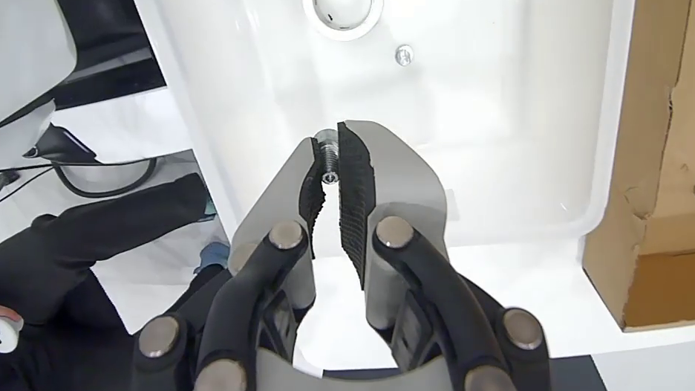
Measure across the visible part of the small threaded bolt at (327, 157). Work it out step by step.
Actual size ≈ 2.0 cm
Edges: (325, 129), (329, 183)
Size in the image = √((329 - 325)² + (183 - 129)²) = 54 px
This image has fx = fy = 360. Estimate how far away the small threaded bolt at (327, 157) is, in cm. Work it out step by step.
Depth = focal length · actual size / size in the image = 360 · 2.0 / 54 = 13.3 cm
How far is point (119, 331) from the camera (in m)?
0.878
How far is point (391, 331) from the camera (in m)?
0.091
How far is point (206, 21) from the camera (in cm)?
23.9
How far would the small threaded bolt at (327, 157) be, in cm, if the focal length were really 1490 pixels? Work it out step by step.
Depth = focal length · actual size / size in the image = 1490 · 2.0 / 54 = 55.2 cm
